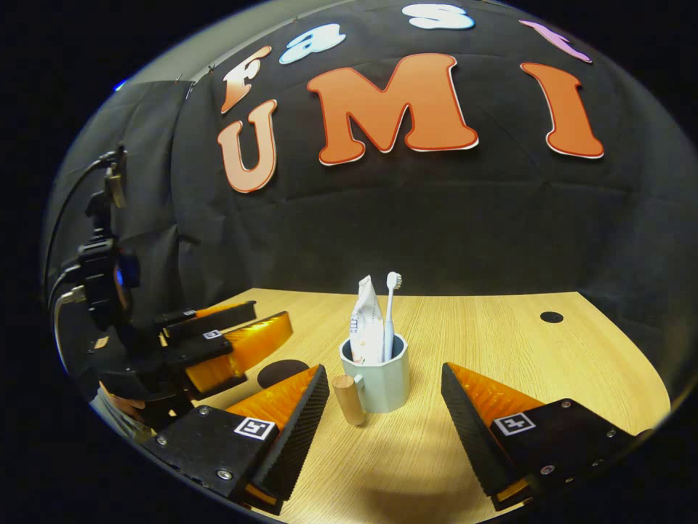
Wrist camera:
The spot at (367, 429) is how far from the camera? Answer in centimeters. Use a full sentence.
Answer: The image puts the spot at (367, 429) at a depth of 20.6 cm.
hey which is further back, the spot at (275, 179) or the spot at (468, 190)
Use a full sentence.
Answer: Seen from the camera, of the spot at (275, 179) and the spot at (468, 190) the further one is the spot at (275, 179).
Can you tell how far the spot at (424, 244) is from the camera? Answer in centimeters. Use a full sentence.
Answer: In camera coordinates, the spot at (424, 244) has a depth of 51.9 cm.
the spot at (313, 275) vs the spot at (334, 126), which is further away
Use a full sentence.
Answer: Measured from the camera, the farther of the spot at (313, 275) and the spot at (334, 126) is the spot at (313, 275).
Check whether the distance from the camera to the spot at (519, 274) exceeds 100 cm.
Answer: No.
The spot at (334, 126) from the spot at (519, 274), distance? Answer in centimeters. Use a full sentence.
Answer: distance from the spot at (334, 126) to the spot at (519, 274) is roughly 58.2 cm
